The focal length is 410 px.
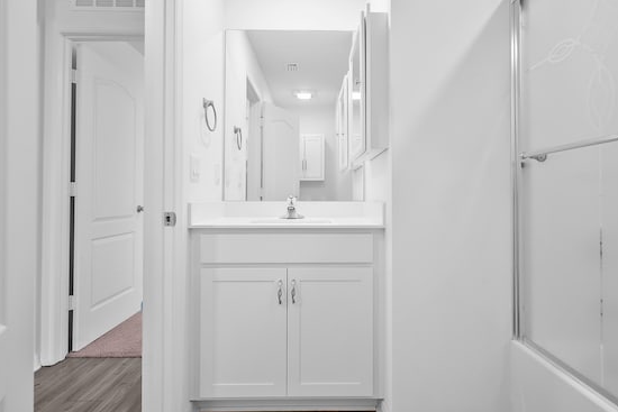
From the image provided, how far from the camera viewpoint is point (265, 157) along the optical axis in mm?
2584

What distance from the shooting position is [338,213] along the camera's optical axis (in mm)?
2545

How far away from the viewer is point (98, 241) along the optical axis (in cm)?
291

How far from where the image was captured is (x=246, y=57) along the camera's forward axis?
8.37 feet

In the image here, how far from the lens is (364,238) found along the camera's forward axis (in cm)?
186

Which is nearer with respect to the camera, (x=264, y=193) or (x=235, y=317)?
(x=235, y=317)

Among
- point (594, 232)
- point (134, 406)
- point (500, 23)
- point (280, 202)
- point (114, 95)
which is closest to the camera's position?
point (594, 232)

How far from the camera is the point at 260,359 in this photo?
1.88 meters

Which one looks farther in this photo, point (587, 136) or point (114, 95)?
point (114, 95)

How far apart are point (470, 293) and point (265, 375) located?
0.96 m

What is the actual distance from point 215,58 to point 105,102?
1147 millimetres

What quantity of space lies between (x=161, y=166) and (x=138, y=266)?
87.2 inches

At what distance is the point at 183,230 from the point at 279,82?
4.05 feet

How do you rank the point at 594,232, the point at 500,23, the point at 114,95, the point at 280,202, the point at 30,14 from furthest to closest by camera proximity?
1. the point at 114,95
2. the point at 280,202
3. the point at 500,23
4. the point at 594,232
5. the point at 30,14

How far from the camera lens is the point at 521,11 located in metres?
1.59

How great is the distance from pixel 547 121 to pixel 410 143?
491 mm

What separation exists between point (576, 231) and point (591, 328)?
0.29 metres

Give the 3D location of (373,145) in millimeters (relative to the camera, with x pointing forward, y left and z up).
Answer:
(1748, -275, 258)

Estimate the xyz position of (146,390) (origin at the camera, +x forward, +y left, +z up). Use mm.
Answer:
(1625, 619, -702)

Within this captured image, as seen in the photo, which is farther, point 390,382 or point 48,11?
point 48,11

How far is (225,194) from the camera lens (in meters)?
2.47

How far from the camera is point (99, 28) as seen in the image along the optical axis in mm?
2608

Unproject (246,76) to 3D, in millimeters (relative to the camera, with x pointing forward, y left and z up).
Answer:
(2553, 385, 800)
